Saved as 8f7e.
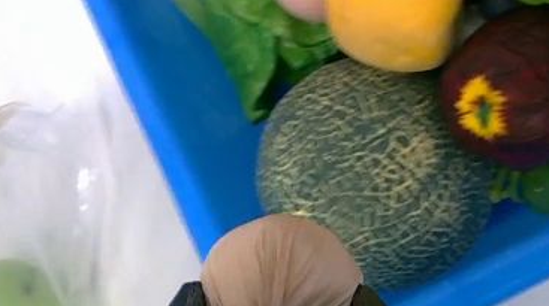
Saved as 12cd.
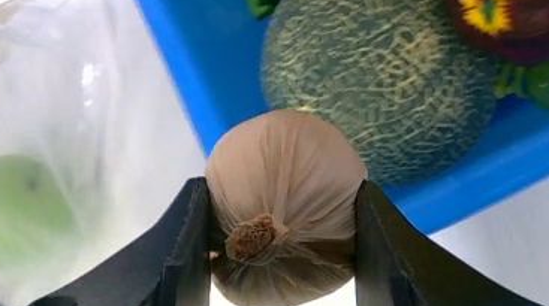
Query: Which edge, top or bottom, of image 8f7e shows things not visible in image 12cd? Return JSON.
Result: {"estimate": "top"}
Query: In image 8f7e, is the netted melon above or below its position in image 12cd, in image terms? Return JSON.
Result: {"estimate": "below"}
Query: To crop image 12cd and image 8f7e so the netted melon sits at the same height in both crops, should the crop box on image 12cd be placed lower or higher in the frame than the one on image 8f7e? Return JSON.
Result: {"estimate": "higher"}
